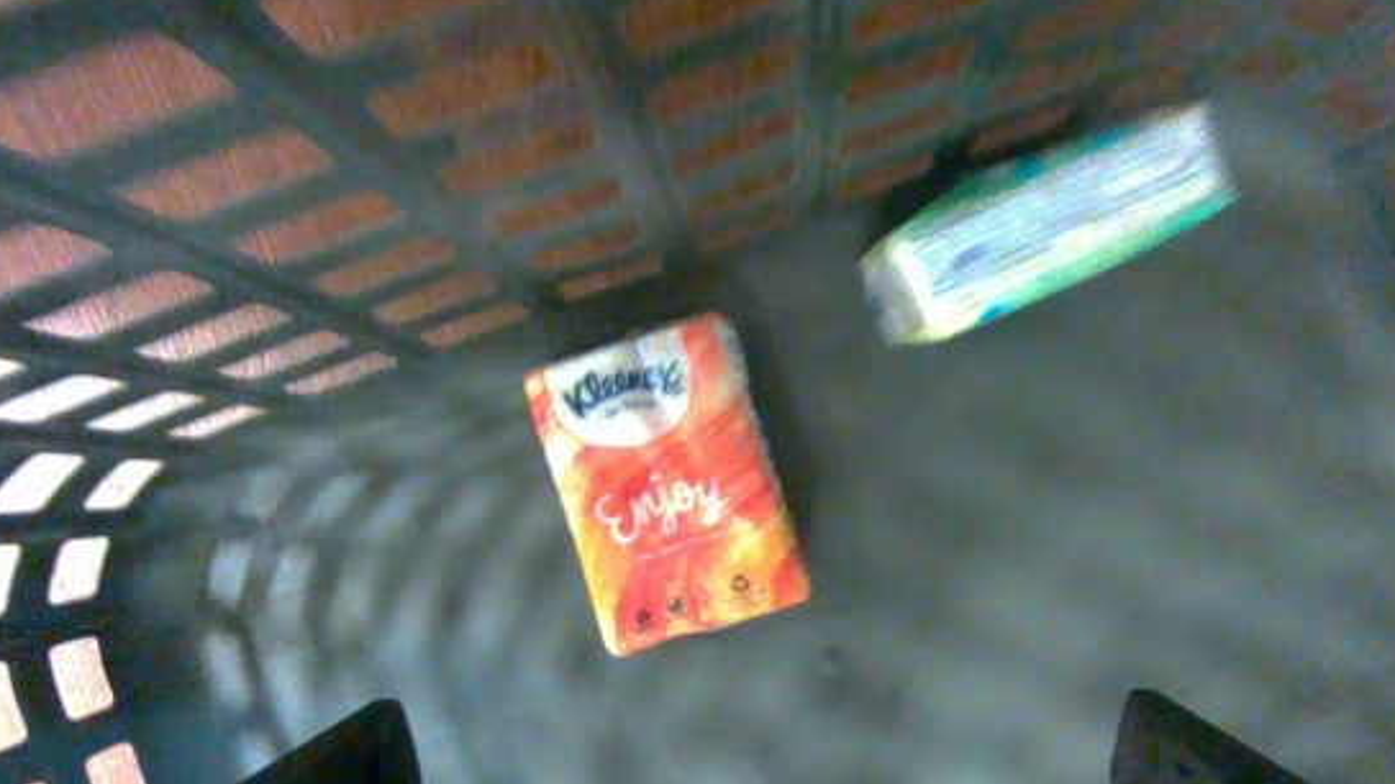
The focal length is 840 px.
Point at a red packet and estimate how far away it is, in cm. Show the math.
Pixel: (642, 408)
Edge pixels: (624, 345), (713, 628)
Apparent span = √((713 - 624)² + (628 - 345)²) = 297 px
Physical span ≈ 7.4 cm
Distance from the camera = focal length × physical span / apparent span = 840 × 7.4 / 297 = 20.9 cm
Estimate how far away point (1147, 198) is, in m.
0.185
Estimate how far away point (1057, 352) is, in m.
0.232
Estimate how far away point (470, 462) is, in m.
0.234
